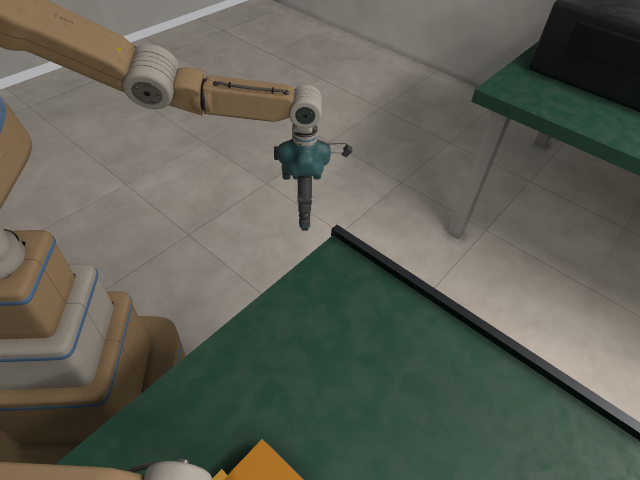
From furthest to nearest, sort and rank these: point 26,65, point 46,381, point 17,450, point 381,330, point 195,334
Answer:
1. point 26,65
2. point 195,334
3. point 17,450
4. point 46,381
5. point 381,330

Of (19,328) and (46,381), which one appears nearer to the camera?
(19,328)

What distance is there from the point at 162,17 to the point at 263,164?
191.5cm

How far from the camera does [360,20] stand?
11.450ft

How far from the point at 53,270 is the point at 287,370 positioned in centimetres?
59.2

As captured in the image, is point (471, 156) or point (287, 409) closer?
point (287, 409)

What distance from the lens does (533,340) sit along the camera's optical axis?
184.6cm

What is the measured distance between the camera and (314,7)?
3.713 m

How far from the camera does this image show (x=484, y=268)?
2.084 m

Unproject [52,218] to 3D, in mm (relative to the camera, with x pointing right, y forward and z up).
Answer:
(-1250, 2164, 100)

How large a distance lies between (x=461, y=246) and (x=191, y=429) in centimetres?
165.1

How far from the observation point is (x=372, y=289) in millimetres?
1025

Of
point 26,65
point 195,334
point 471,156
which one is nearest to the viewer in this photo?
point 195,334

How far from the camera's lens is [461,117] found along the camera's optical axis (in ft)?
9.504

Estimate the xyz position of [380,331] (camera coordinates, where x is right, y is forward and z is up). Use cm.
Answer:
(12.5, 95.5, -18.9)

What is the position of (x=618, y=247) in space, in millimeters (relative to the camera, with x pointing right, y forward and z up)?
(1425, 2210, -36)

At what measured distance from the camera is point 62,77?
2991 mm

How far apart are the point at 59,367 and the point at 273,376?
21.77 inches

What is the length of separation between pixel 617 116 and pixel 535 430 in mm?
1248

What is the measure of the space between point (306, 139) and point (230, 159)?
154.4 centimetres

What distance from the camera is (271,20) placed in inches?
145.92

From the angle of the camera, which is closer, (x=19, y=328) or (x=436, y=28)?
(x=19, y=328)

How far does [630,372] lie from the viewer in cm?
177.2
